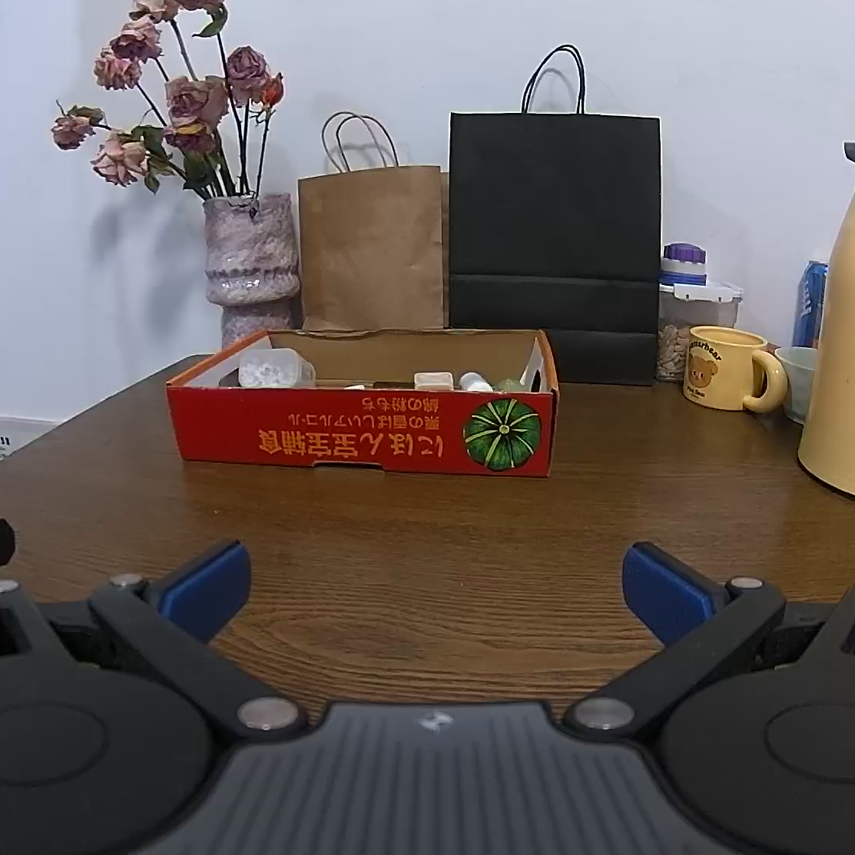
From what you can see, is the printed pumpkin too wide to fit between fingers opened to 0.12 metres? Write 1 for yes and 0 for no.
0
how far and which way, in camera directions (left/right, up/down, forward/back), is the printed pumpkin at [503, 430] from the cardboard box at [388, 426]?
right: 0.088 metres, then down: 0.003 metres, then back: 0.009 metres
